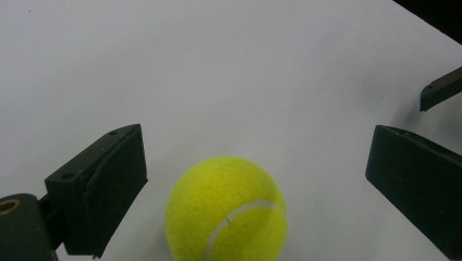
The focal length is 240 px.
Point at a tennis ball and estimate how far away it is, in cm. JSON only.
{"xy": [227, 223], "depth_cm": 10.2}
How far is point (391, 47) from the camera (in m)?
0.29
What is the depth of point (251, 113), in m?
0.21
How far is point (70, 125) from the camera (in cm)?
16.7
